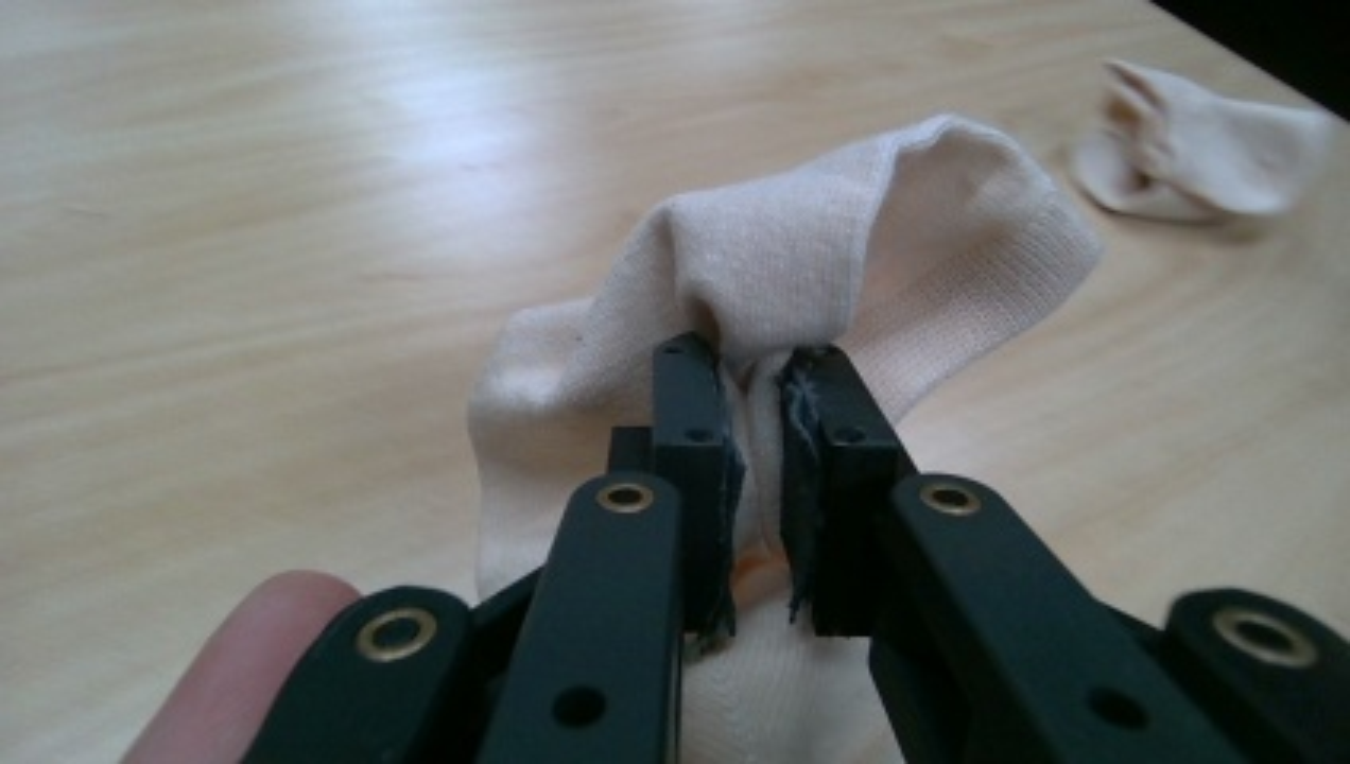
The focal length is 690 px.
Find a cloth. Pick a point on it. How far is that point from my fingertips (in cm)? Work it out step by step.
Where the fingertips would meet: at (736, 394), depth ≈ 11.2 cm
Cloth: at (1192, 154), depth ≈ 29.0 cm
Ahead = object depth − fingertip depth = 29.0 − 11.2 = 17.8 cm
Right of the fingertips ≈ 20.9 cm
Down from the fingertips ≈ -9.9 cm
Straight-line distance = √(ahead² + right² + down²) = √(17.8² + 20.9² + (-9.9)²) = 29.2 cm
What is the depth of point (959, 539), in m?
0.067
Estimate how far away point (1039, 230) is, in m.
0.114
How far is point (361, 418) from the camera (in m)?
0.193
